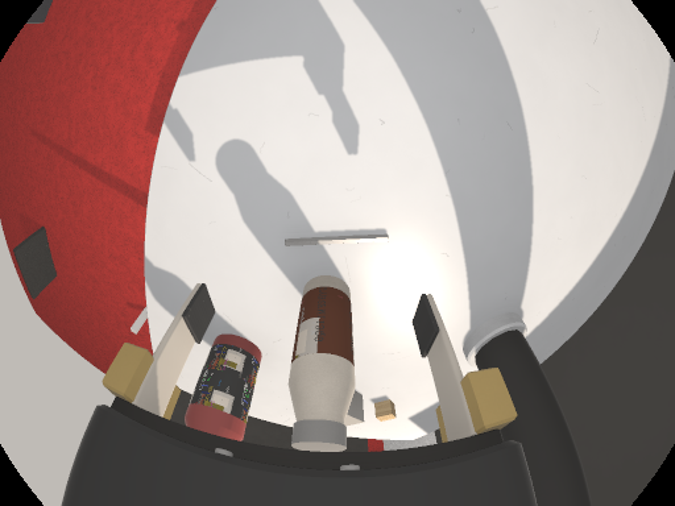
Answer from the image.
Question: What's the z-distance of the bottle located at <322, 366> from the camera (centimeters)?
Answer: The depth is 12.6 cm.

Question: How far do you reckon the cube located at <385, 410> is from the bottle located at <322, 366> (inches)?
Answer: Approximately 11.1 in.

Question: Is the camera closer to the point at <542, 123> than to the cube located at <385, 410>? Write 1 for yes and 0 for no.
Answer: 1

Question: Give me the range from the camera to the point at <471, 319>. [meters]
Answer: It's about 0.235 m away.

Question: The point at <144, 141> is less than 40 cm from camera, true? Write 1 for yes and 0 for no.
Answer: 0

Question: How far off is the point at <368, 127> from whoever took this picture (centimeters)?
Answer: Roughly 14.0 cm from the viewpoint.

